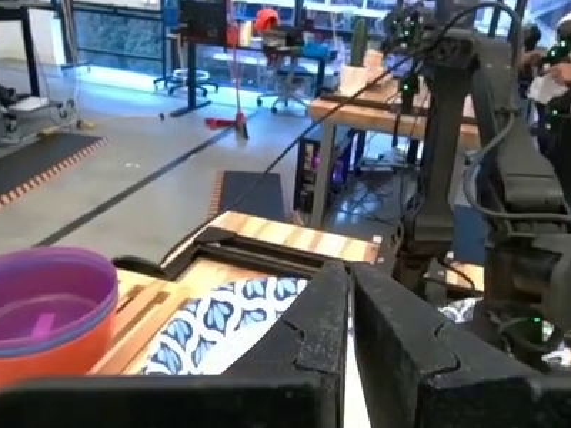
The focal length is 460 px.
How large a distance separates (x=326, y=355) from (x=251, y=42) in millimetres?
5069

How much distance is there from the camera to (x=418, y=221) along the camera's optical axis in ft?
2.212

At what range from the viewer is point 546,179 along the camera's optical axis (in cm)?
47.5

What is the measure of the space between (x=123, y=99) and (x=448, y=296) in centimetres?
516.0

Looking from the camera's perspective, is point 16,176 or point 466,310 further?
point 16,176

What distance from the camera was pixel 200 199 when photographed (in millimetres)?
3204

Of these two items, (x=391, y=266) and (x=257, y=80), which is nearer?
(x=391, y=266)

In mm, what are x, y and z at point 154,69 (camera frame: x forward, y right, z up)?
(5435, -1527, 1701)

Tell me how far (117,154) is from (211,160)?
0.769 meters

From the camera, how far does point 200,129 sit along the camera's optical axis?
468.5 cm

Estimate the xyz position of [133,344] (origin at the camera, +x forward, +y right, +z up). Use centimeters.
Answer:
(40.2, -12.9, -11.1)

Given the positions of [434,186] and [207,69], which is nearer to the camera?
[434,186]

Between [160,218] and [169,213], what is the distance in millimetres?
85

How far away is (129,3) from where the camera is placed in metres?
5.180

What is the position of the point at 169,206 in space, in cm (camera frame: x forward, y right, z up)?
(307.4, -76.2, 5.3)

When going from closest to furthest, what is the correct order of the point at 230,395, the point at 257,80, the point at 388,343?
the point at 230,395 < the point at 388,343 < the point at 257,80

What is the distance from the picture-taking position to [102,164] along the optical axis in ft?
11.916

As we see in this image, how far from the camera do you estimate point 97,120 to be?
467.4 cm

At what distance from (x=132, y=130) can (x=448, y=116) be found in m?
4.234

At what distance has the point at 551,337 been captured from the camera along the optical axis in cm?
42.2

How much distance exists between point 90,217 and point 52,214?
0.741 ft

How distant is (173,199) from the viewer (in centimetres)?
317.2

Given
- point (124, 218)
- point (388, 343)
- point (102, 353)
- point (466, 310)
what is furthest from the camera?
point (124, 218)
